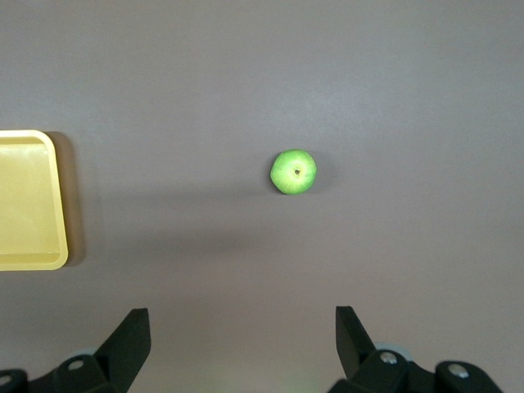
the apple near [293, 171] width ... 3.0 in.
